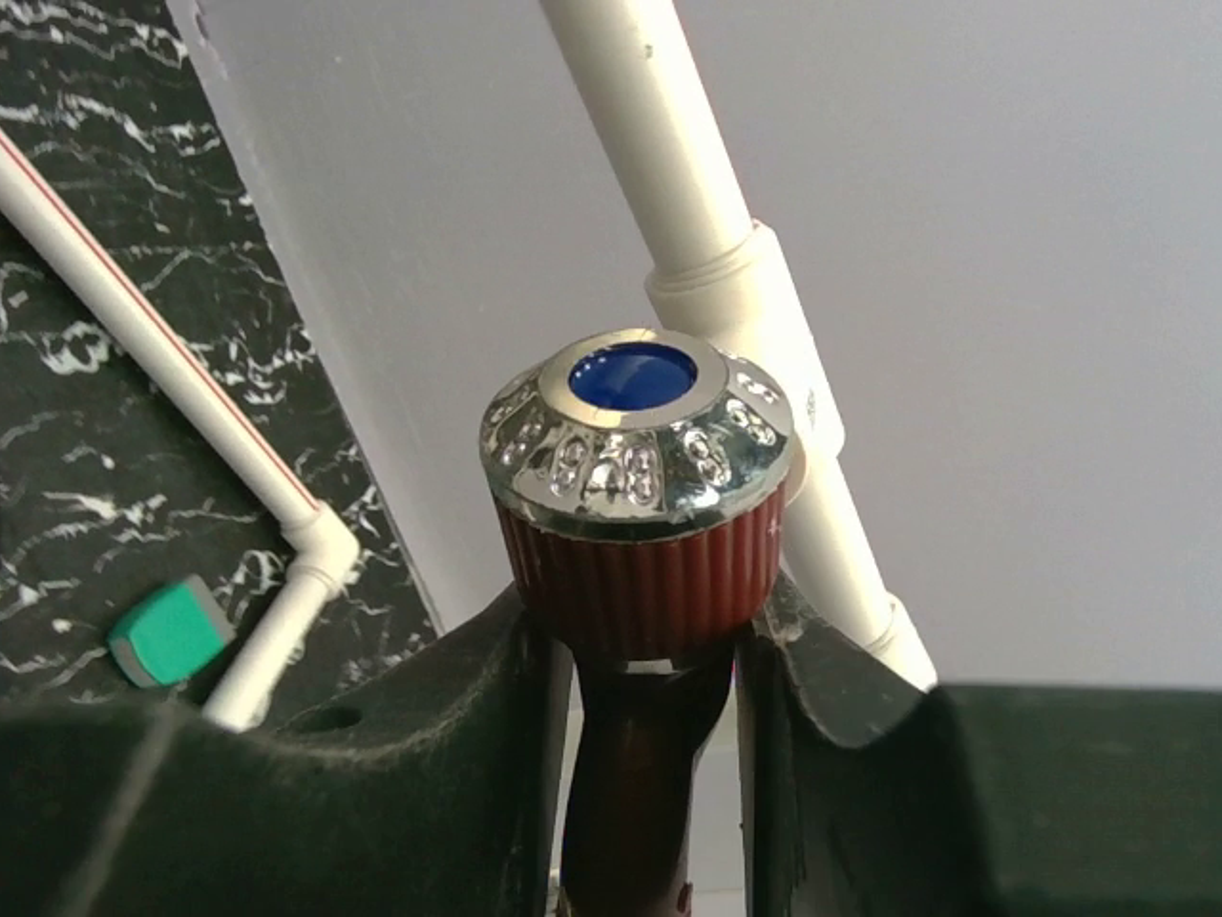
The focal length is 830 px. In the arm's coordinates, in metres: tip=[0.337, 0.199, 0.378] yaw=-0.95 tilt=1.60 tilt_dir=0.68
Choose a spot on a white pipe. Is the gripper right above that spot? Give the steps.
White pipe: pixel (92, 272)
Going straight down, the gripper lands: left of the picture
Gap right in the picture ≈ -0.008 m, ignoring height (the point only appears right of the landing spot because of the viewpoint)
Gap up in the picture ≈ 0.287 m
Picture right, in the arm's axes = (cos(yaw), sin(yaw)) = (cos(-0.95), sin(-0.95)) = (0.582, -0.813)
Picture up, in the arm's axes = (-sin(yaw), cos(yaw)) = (0.813, 0.582)
Move = gap right × picture right + gap up × picture up = -0.008 × (0.582, -0.813) + 0.287 × (0.813, 0.582) = (0.229, 0.174) m
Target = tip + move = (0.337, 0.199) + (0.229, 0.174) = (0.566, 0.373) m
Distance to move = √(0.229² + 0.174²) = 0.288 m
Lined up (within 0.02 m)? 0.288 ≥ 0.02, so no
